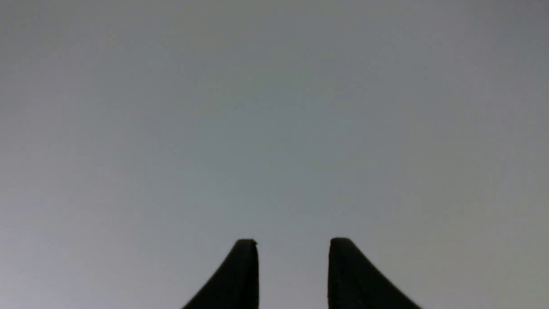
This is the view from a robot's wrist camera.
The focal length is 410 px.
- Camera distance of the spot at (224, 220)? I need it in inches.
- 14.9 in.
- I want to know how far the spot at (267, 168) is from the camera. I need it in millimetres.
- 378 mm.
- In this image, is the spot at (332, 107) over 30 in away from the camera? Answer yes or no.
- No.
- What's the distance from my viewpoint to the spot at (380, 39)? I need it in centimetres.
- 37.9 cm.
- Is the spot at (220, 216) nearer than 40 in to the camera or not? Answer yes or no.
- Yes.
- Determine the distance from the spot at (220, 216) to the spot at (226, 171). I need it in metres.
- 0.043 m.
